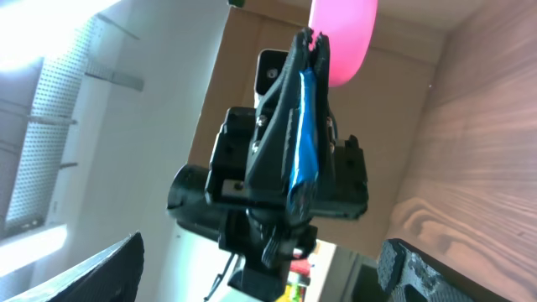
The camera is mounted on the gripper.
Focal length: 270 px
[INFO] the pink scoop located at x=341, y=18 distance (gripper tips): 109mm
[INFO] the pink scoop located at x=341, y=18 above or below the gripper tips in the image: above
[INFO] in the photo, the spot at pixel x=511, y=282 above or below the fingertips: below
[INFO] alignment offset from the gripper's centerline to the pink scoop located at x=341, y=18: 36mm right and 75mm up
